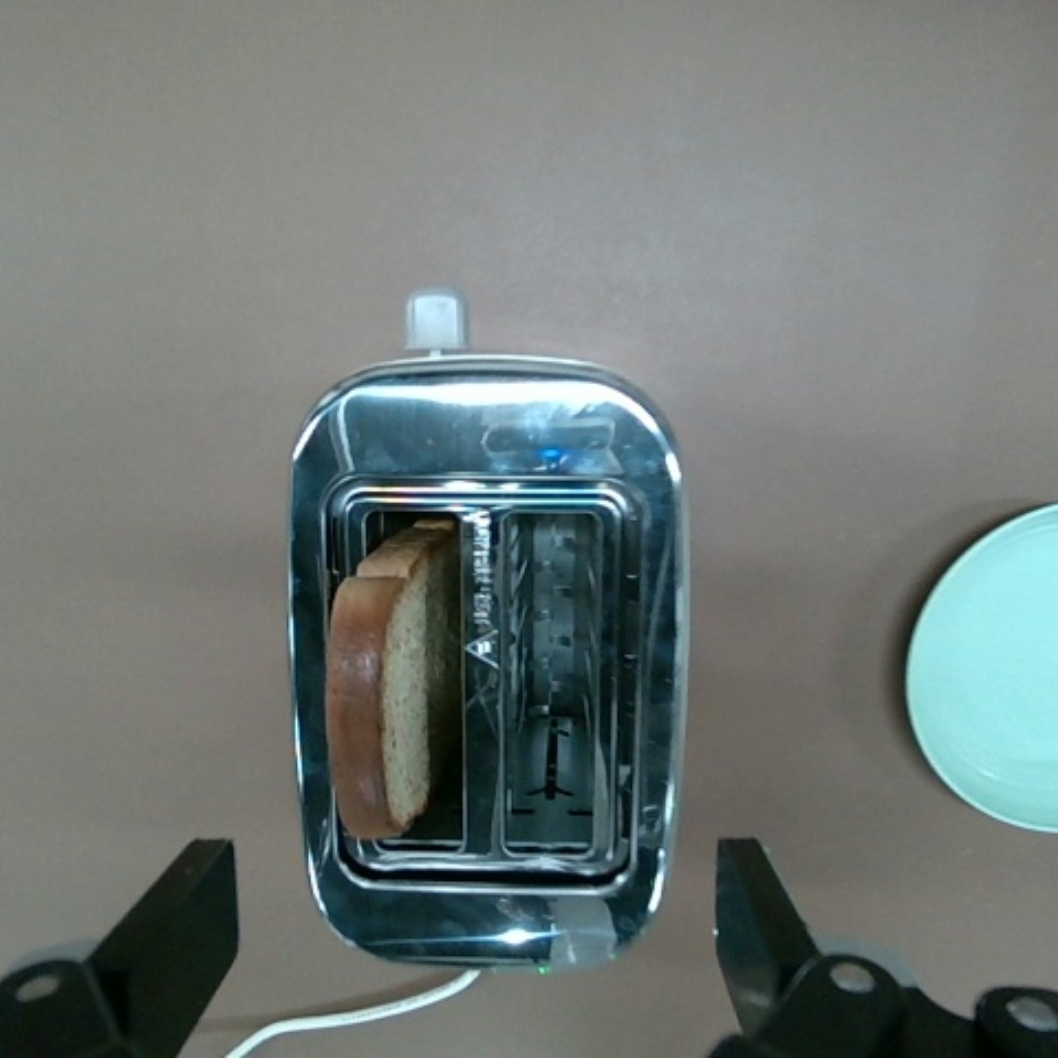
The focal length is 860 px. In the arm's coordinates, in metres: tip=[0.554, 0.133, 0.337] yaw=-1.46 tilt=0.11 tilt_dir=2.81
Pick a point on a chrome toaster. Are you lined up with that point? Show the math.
Chrome toaster: at (479, 662)
Where the gripper would land: (527, 608)
Error right in the picture ≈ -0.018 m
Error up in the picture ≈ -0.017 m
Picture right, in the arm's axes = (cos(yaw), sin(yaw)) = (cos(-1.46), sin(-1.46)) = (0.111, -0.994)
Picture up, in the arm's axes = (-sin(yaw), cos(yaw)) = (0.994, 0.111)
Move = error right × picture right + error up × picture up = -0.018 × (0.111, -0.994) + (-0.017) × (0.994, 0.111) = (-0.019, 0.016) m
Target = tip + move = (0.554, 0.133) + (-0.019, 0.016) = (0.535, 0.149) m
Length of the move = √((-0.019)² + 0.016²) = 0.025 m
Lined up (within 0.02 m)? 0.025 ≥ 0.02, so no
